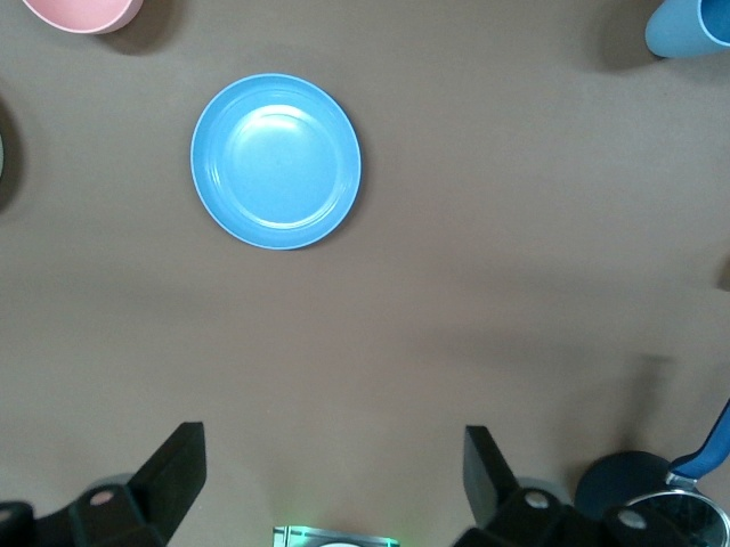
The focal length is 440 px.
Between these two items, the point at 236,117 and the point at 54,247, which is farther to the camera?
the point at 54,247

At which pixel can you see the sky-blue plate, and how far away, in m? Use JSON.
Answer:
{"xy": [276, 160], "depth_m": 0.523}

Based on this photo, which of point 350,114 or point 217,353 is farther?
point 217,353

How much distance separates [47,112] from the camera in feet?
1.721

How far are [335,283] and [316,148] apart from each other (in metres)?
0.166

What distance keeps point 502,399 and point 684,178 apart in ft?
1.150

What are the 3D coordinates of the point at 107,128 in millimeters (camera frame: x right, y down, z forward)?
(-313, -177, 527)

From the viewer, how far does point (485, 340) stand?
57.5 centimetres

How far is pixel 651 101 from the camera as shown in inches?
19.47

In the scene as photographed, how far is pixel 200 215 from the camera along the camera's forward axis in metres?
0.550

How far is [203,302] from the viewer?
579 millimetres

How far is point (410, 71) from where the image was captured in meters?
0.497

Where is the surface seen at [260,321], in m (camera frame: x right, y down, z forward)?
(-0.141, 0.062, 0.582)

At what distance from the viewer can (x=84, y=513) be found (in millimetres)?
100

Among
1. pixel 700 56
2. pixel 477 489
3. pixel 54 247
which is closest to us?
pixel 477 489

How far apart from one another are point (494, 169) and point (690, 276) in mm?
283

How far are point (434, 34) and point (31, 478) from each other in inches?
33.01

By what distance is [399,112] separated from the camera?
508 millimetres
